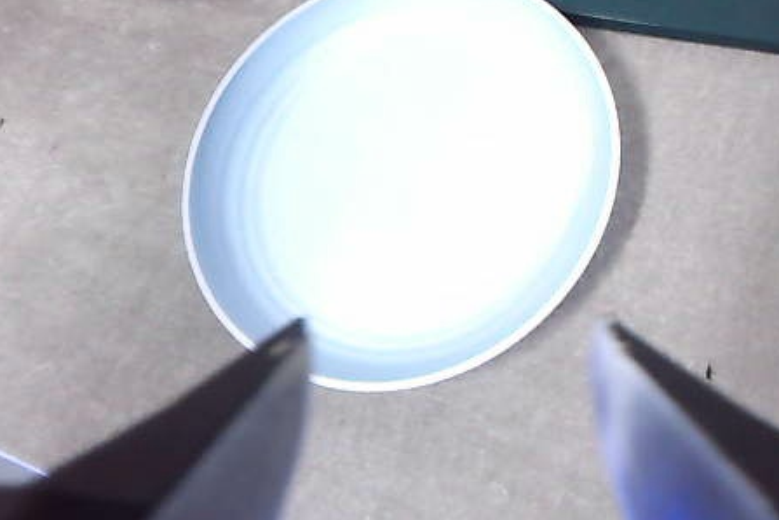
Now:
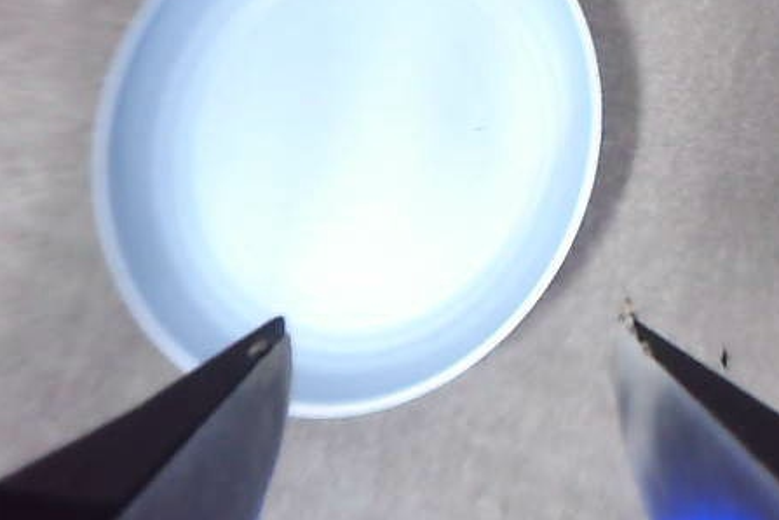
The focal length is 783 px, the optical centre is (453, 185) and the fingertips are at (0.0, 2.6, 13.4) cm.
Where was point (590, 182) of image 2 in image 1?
[604, 221]
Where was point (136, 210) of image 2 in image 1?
[211, 218]
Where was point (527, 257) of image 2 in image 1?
[547, 277]
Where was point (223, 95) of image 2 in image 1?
[296, 133]
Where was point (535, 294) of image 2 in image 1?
[549, 306]
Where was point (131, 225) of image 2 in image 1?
[206, 229]
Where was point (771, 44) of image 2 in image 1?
[755, 126]
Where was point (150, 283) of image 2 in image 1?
[218, 280]
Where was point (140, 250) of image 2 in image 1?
[211, 252]
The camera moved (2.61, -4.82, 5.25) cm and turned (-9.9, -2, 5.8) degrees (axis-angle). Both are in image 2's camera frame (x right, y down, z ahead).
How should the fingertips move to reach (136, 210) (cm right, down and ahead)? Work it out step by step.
Same point in image 1: (211, 218)
Lens distortion: small
Corrected for the turn = (211, 218) rotated by (9.9, 2, -5.8) degrees = (237, 106)
Disparity in y = 106 - 210 = -104 px
Pixels from centre = 106 - 185 = -79 px
Depth = (focal length * move down - pixels from centre * move ahead) / disparity = (783 * (-4.82) - (-79) * 5.25) / (-104) = (-3774.06 - (-414.75)) / (-104) = -3359.31 / (-104) = 32.3 cm
Right of the camera = (x - centre x) * depth / focal length = (136 - 453) * 32.3 / 783 = -13.1 cm
Down from the camera = (y - centre y) * depth / focal length = (210 - 185) * 32.3 / 783 = 1.0 cm
From the fingertips = (right, down, depth) - fingertips = (-13.1, 1.0, 32.3) - (0.0, 2.6, 13.4) = (-13.1, -1.6, 18.9) cm
If I closed now, would that point be between the fingertips? no
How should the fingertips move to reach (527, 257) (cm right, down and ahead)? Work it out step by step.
Same point in image 1: (547, 277)
Lens distortion: small
Corrected for the turn = (547, 277) rotated by (9.9, 2, -5.8) degrees = (576, 130)
Disparity in y = 130 - 257 = -127 px
Pixels from centre = 130 - 185 = -55 px
Depth = (focal length * move down - pixels from centre * move ahead) / disparity = (783 * (-4.82) - (-55) * 5.25) / (-127) = (-3774.06 - (-288.75)) / (-127) = -3485.31 / (-127) = 27.4 cm
Right of the camera = (x - centre x) * depth / focal length = (527 - 453) * 27.4 / 783 = 2.6 cm
Down from the camera = (y - centre y) * depth / focal length = (257 - 185) * 27.4 / 783 = 2.5 cm
From the fingertips = (right, down, depth) - fingertips = (2.6, 2.5, 27.4) - (0.0, 2.6, 13.4) = (2.6, -0.1, 14.0) cm
If I closed now, would that point be between the fingertips? no
